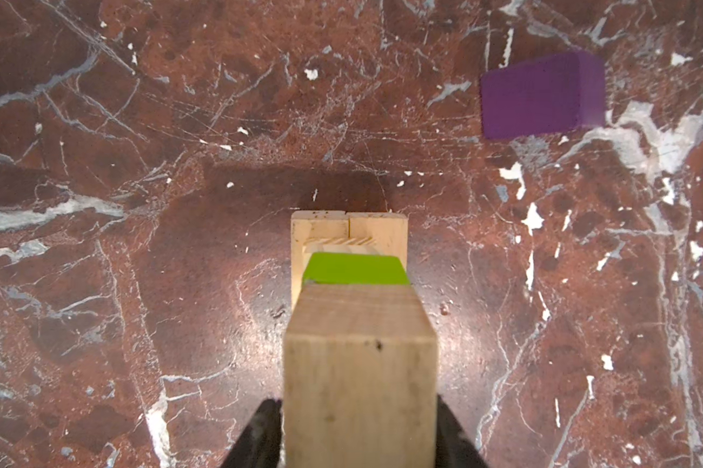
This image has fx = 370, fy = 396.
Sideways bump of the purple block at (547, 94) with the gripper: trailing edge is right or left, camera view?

left

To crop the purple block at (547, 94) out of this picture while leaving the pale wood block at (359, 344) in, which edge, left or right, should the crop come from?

right

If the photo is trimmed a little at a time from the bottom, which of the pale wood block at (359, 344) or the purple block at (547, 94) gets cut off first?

the pale wood block

